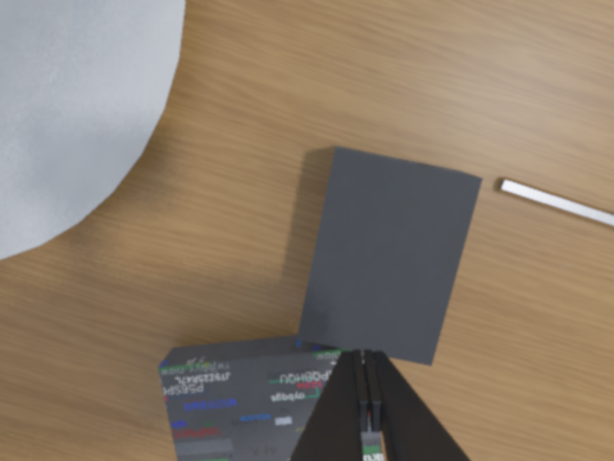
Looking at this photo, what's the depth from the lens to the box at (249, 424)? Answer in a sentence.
In camera coordinates, the box at (249, 424) has a depth of 205 mm.
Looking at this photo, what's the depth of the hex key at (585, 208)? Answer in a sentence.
In camera coordinates, the hex key at (585, 208) has a depth of 191 mm.
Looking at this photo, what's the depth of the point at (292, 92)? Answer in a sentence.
In camera coordinates, the point at (292, 92) has a depth of 195 mm.
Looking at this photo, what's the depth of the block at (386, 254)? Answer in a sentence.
In camera coordinates, the block at (386, 254) has a depth of 173 mm.
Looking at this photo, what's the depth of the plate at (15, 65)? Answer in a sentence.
In camera coordinates, the plate at (15, 65) has a depth of 197 mm.
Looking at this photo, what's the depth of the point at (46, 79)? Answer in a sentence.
In camera coordinates, the point at (46, 79) has a depth of 197 mm.
